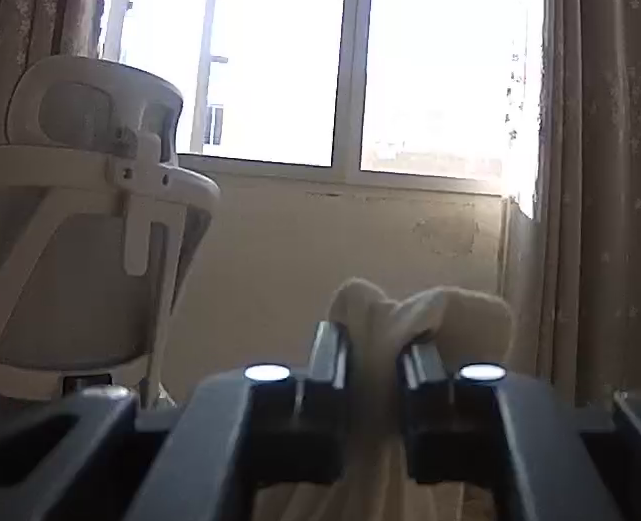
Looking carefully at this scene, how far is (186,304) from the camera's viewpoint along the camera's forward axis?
2284mm

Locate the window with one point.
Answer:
(340,29)

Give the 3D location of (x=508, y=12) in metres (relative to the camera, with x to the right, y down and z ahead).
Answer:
(0.653, -0.855, 2.441)

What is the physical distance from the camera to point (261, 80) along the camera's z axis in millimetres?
2319

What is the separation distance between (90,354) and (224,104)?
54.47 inches

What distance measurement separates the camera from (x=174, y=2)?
224.2 centimetres

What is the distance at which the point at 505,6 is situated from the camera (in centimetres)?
246.2

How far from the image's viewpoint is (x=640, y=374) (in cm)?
233.9

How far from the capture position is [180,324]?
2281 millimetres

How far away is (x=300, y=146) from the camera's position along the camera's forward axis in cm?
235.2

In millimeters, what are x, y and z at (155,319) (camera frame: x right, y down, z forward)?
(-261, 97, 1166)

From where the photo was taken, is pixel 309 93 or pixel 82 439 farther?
pixel 309 93

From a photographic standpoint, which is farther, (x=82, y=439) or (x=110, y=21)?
(x=110, y=21)

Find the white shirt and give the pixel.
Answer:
(420, 319)

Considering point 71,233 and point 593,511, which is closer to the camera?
point 593,511

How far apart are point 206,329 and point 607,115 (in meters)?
1.452

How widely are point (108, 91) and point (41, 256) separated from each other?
242mm

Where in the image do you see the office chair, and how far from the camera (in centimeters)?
[70, 249], 96.8 centimeters

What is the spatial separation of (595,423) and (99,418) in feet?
0.203

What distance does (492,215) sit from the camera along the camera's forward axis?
2484 mm
